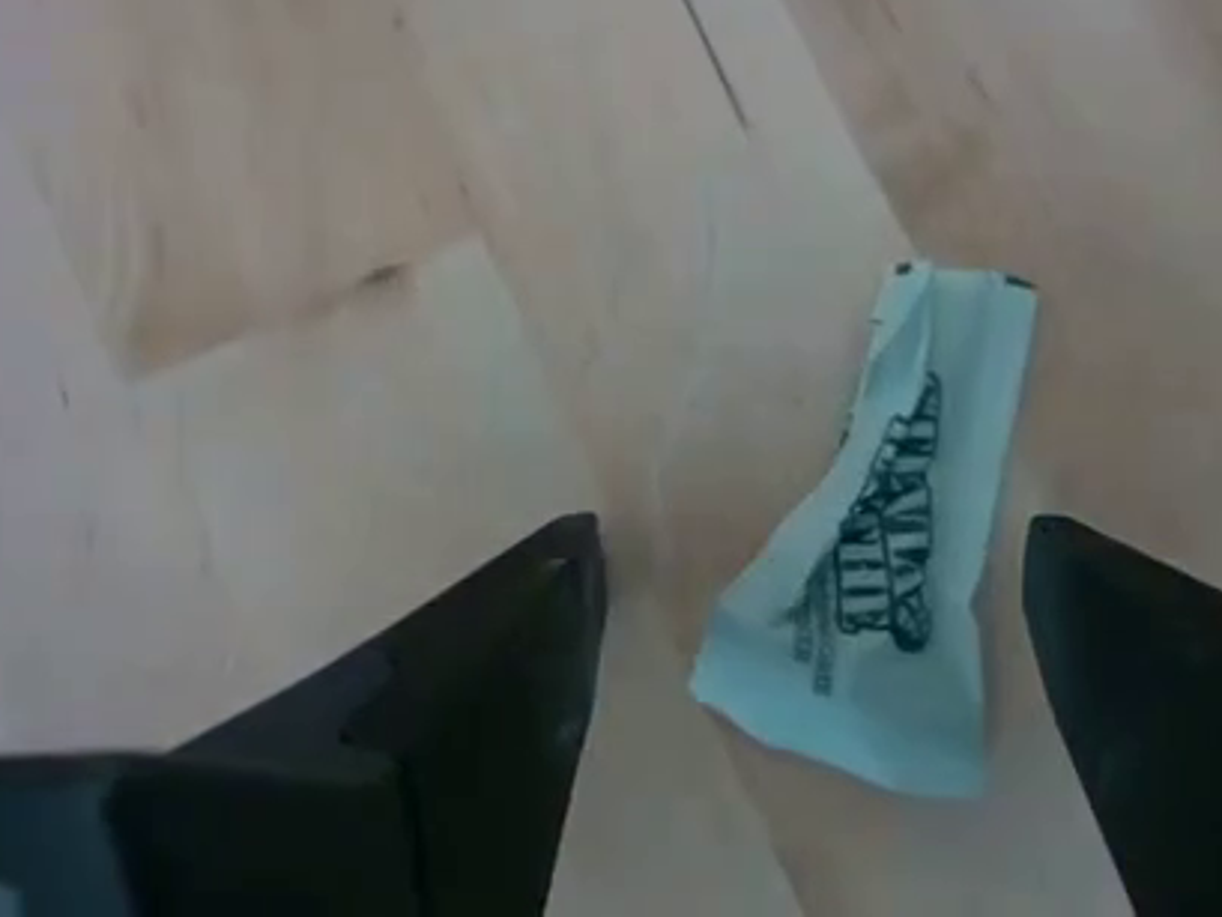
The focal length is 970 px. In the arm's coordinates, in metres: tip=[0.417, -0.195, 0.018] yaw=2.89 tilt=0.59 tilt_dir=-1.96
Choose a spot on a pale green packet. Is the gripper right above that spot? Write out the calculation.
Pale green packet: at (835, 664)
Spot straight below the gripper: (817, 556)
Error right in the picture ≈ 0.002 m
Error up in the picture ≈ -0.012 m
Picture right, in the arm's axes = (cos(yaw), sin(yaw)) = (cos(2.89), sin(2.89)) = (-0.969, 0.249)
Picture up, in the arm's axes = (-sin(yaw), cos(yaw)) = (-0.249, -0.969)
Move = error right × picture right + error up × picture up = 0.002 × (-0.969, 0.249) + (-0.012) × (-0.249, -0.969) = (0.001, 0.012) m
New position = tip + move = (0.417, -0.195) + (0.001, 0.012) = (0.418, -0.183) m
Length of the move = √(0.001² + 0.012²) = 0.012 m
Lined up (within 0.02 m)? 0.012 < 0.02, so yes
